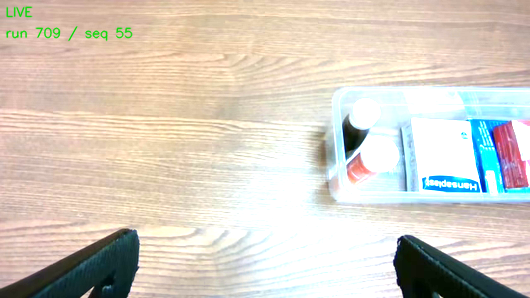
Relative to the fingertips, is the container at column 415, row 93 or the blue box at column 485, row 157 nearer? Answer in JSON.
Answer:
{"estimate": "container"}
